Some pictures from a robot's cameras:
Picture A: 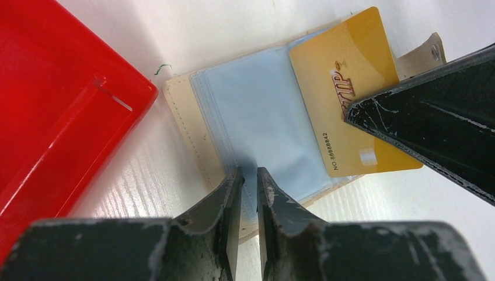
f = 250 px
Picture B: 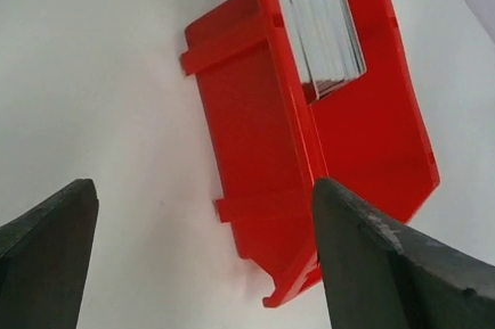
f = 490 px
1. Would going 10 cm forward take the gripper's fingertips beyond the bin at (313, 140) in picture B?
yes
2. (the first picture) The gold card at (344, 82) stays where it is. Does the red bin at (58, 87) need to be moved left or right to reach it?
right
